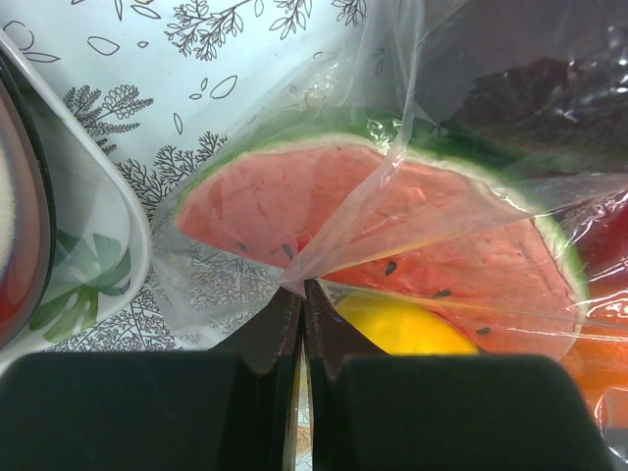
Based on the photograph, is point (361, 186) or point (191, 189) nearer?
point (361, 186)

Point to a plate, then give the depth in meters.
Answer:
(93, 246), 0.154 meters

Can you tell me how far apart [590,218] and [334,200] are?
0.255 feet

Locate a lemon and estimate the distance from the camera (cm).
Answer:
[402, 329], 14.0 cm

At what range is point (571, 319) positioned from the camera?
0.123 metres

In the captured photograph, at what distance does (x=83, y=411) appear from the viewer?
0.100 ft

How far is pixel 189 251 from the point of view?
0.540 feet

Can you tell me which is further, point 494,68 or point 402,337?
point 402,337

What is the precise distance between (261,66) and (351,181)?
0.169 feet

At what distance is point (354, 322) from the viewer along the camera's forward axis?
144 millimetres

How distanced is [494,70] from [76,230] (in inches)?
6.15

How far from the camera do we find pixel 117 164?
14.1 centimetres

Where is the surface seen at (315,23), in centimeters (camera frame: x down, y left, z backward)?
(-7.0, -0.3, -12.5)

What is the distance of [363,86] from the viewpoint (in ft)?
0.413

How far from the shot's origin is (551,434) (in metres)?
0.030

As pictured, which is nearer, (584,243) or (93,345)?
(584,243)

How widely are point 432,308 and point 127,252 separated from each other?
12.0 centimetres

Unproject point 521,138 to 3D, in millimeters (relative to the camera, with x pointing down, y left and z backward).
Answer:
(-29, -63, -112)

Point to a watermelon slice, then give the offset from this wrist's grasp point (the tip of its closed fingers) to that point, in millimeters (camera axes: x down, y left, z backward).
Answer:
[373, 210], offset (-27, -22, 31)

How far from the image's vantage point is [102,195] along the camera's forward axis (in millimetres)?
143
